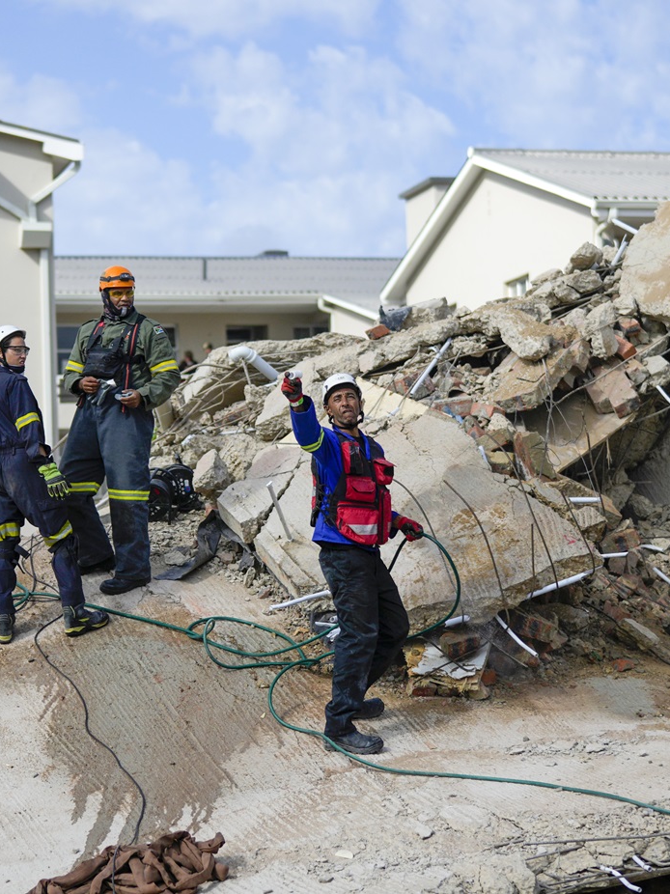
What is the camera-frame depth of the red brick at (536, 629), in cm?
678.1
